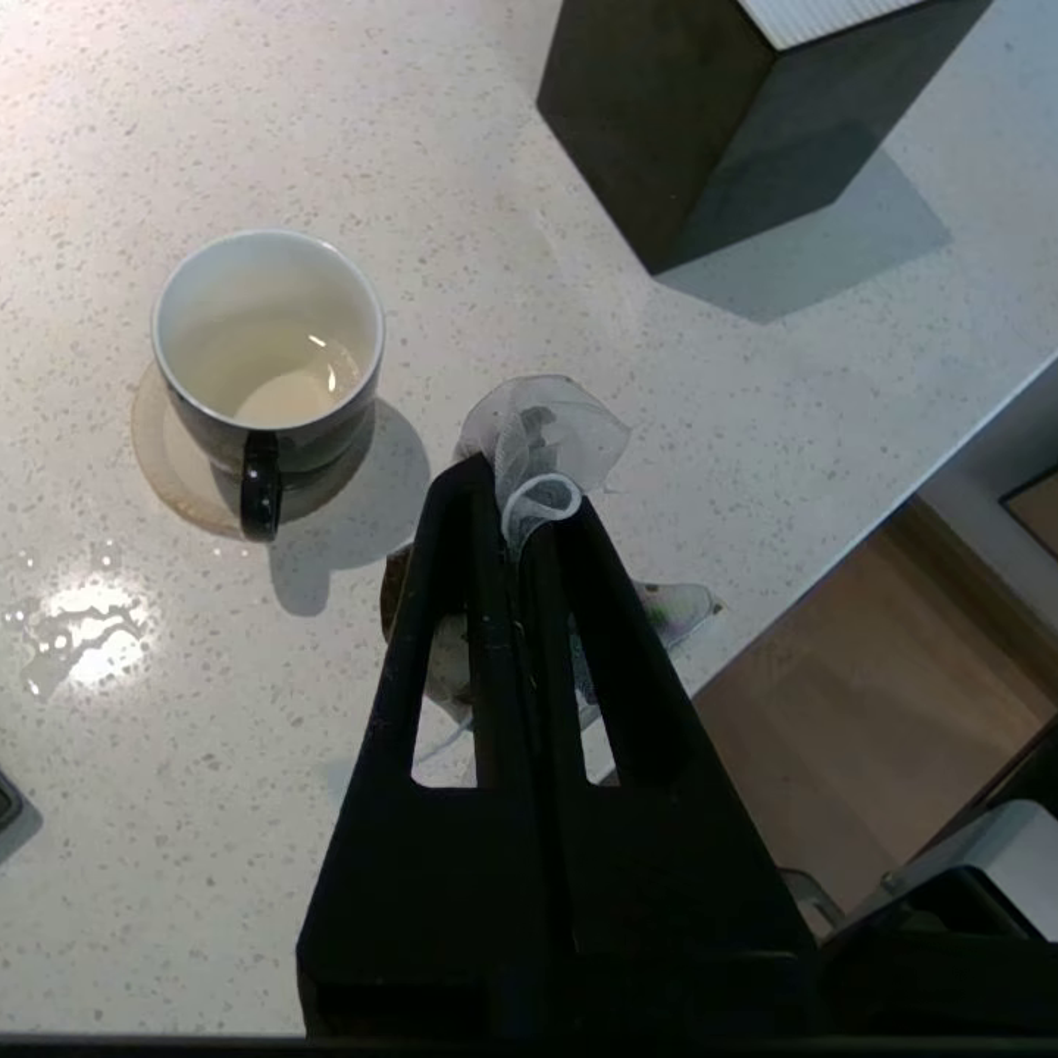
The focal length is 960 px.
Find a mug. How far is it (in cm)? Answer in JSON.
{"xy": [268, 313], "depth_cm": 40.6}
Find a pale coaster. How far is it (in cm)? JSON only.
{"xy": [196, 490], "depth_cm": 44.5}
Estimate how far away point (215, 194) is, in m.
0.502
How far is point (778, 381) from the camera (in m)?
0.497
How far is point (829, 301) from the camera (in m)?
0.518
